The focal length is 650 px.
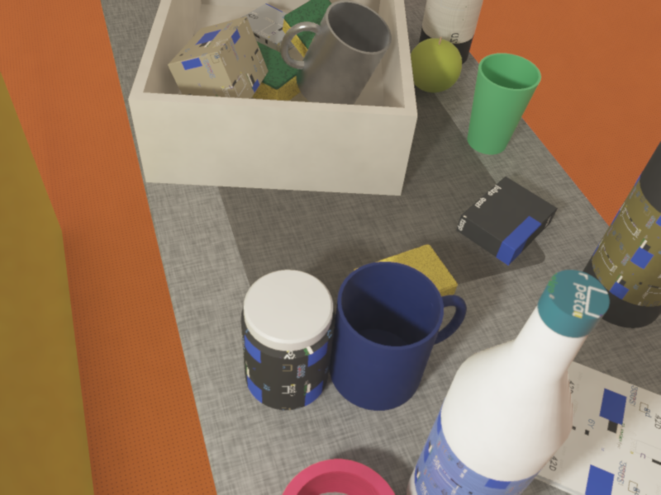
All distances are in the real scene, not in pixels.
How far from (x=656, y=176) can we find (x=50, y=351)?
1128 millimetres

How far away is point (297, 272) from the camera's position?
54.7cm

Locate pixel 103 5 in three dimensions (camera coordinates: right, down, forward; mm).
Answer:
(-346, -370, 996)

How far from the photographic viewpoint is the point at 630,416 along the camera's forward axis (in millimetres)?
603

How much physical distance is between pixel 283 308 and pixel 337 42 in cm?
35.8

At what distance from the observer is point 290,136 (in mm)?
709

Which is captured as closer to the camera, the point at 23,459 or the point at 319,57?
the point at 319,57

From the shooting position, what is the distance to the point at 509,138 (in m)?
0.822

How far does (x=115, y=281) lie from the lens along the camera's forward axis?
1755 millimetres

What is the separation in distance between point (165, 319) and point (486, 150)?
110.6 centimetres

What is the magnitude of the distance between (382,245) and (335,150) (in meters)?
0.118

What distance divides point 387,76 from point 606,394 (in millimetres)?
482

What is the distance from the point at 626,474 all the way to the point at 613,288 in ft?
0.588

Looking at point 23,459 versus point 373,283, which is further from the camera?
point 23,459

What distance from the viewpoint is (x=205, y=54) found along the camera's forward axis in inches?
28.73

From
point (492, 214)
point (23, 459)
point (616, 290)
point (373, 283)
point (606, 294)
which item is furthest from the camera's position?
point (23, 459)

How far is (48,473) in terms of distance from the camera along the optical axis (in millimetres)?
1030

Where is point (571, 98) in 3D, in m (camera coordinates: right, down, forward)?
(0.888, -0.550, 2.409)

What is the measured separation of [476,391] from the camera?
0.389m

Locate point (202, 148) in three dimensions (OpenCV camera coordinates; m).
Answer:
(-0.141, -0.109, 0.724)

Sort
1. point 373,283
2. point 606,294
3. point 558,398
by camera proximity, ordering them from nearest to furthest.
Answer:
point 606,294
point 558,398
point 373,283

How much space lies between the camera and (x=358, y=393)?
1.914ft

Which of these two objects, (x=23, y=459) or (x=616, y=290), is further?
(x=23, y=459)
